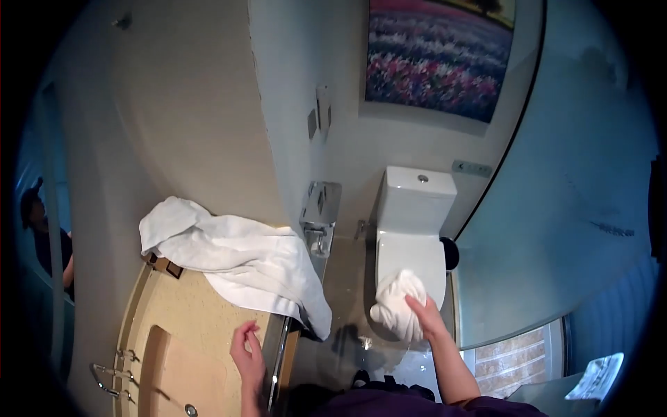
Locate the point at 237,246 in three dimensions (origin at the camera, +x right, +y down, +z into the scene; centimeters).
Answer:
(-32.2, 11.7, 60.4)

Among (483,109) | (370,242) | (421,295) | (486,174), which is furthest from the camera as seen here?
(370,242)

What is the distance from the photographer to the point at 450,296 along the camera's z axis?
1.277 meters

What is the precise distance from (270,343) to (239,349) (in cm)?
29.0

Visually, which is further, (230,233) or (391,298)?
(230,233)

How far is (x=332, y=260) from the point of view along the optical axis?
4.679 ft

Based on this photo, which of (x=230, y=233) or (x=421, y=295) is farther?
(x=230, y=233)

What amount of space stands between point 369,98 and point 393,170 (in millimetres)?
373

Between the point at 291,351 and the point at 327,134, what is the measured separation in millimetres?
1043

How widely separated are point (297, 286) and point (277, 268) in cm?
8.7

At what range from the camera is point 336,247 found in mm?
1459

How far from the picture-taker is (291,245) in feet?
2.076

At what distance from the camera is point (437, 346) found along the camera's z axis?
0.339 m

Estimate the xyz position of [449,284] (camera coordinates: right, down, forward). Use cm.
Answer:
(79.6, 55.0, 134.4)

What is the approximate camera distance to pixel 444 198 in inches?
38.82

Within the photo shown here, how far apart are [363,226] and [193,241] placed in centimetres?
110.7

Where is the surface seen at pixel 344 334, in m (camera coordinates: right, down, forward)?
(0.022, 0.772, 1.155)

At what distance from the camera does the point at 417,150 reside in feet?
3.180

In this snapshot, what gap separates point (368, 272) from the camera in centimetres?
142.9

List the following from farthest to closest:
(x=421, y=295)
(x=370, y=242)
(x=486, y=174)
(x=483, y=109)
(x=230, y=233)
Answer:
(x=370, y=242) → (x=486, y=174) → (x=483, y=109) → (x=230, y=233) → (x=421, y=295)

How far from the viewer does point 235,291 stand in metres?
0.544

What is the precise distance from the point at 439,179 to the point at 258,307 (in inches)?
37.36
